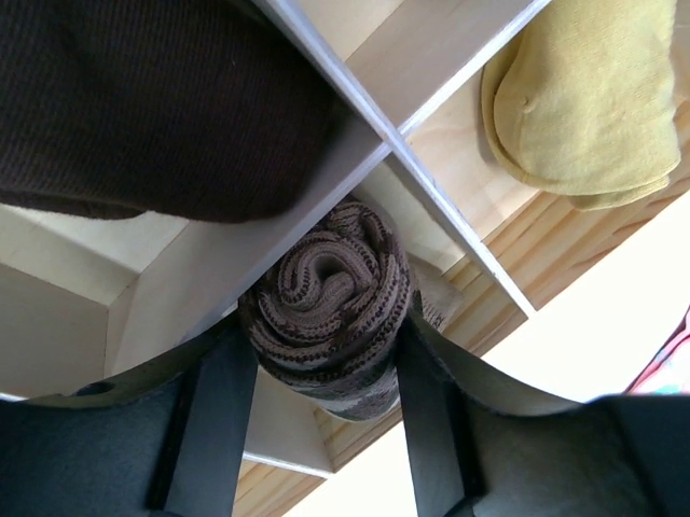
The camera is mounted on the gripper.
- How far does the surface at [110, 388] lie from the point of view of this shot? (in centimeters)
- 7.4 centimeters.
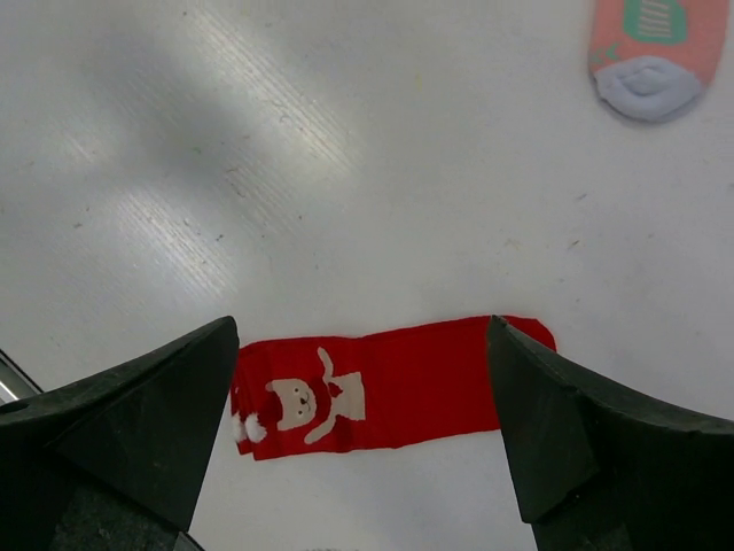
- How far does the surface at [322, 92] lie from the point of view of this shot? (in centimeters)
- 34.1 centimeters.
